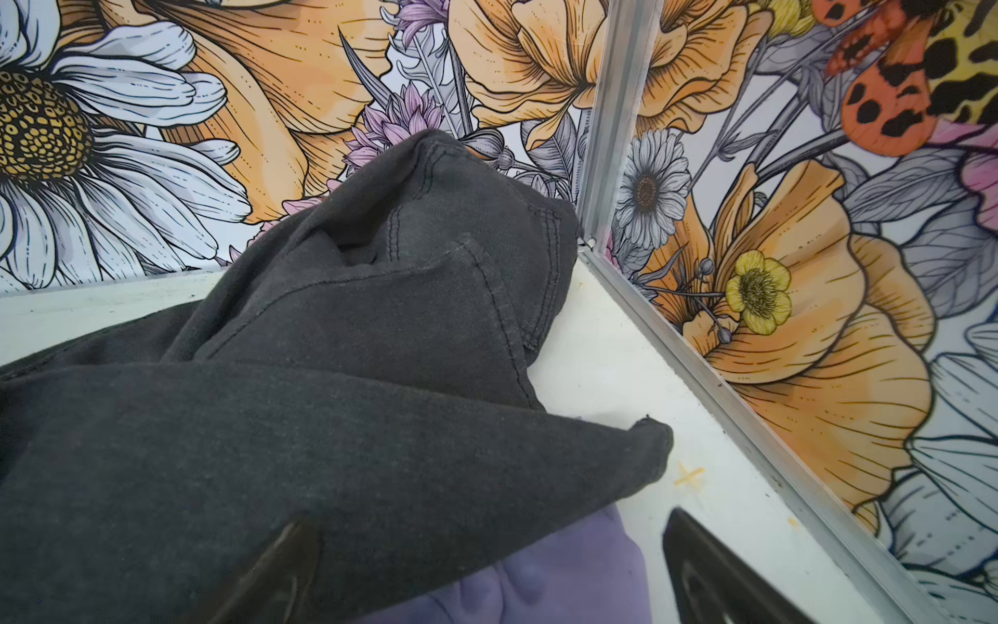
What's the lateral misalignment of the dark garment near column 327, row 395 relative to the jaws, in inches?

I'd say 2.0in left.

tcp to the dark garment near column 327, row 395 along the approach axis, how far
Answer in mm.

Something like 31mm.

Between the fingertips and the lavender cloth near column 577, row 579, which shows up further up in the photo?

The fingertips are further up in the photo.

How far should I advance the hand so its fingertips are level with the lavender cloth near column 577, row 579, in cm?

Roughly 3.0cm.

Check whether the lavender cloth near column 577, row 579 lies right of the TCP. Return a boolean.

true

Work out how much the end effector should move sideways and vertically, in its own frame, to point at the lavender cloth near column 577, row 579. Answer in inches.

Go 1.6in right and 2.9in down.

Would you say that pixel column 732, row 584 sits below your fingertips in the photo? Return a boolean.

True.

